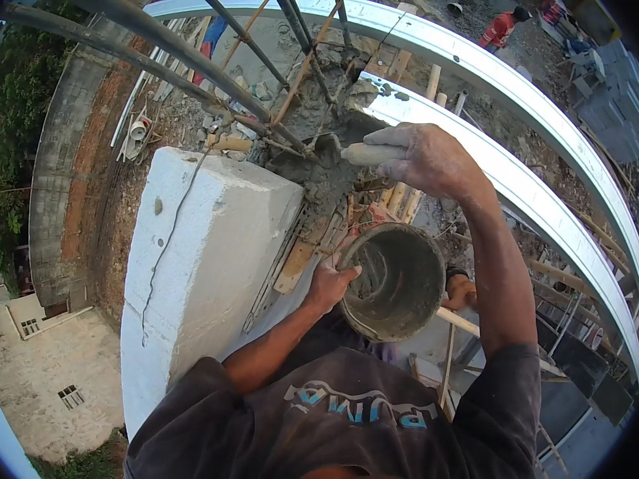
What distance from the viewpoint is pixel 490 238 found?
21.6cm

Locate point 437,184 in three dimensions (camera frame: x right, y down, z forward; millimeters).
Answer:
(124, -56, 231)

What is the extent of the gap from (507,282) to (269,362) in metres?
0.37

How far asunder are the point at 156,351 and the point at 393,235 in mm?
569

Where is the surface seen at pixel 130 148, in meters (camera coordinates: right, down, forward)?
(-3.668, -1.766, 3.491)

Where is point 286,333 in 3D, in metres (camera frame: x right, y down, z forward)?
(-0.056, 0.166, 0.409)

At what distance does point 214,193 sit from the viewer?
188mm

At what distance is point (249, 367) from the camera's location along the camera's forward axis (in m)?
0.35

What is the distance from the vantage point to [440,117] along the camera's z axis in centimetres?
31.0

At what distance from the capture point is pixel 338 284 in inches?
16.79

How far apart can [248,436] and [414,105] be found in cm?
46.4

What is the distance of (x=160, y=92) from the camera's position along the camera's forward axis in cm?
358.1

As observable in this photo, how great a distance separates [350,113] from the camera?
0.34m

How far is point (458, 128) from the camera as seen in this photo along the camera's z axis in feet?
1.00

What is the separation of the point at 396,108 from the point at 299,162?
0.656 feet

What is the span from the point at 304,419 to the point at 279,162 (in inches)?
16.18

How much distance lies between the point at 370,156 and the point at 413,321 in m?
0.43

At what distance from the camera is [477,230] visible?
0.23 m
